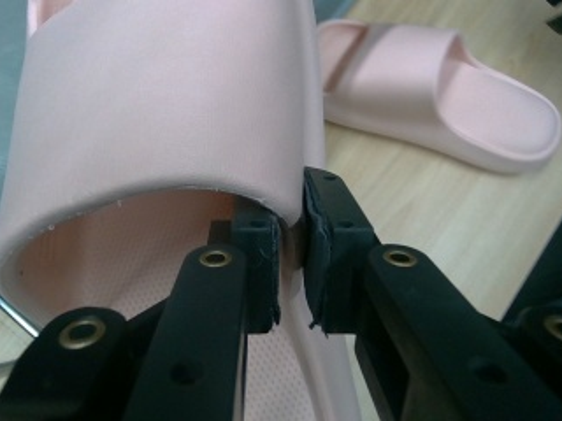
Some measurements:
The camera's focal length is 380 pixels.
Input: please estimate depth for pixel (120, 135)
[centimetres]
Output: ~9.4 cm
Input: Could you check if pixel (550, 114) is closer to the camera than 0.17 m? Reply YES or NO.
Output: NO
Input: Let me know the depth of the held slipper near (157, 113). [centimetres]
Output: ~9.6 cm
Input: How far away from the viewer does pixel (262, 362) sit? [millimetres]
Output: ~148 mm
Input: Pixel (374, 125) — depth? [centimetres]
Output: ~36.0 cm
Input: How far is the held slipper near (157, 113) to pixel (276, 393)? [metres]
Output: ~0.116 m
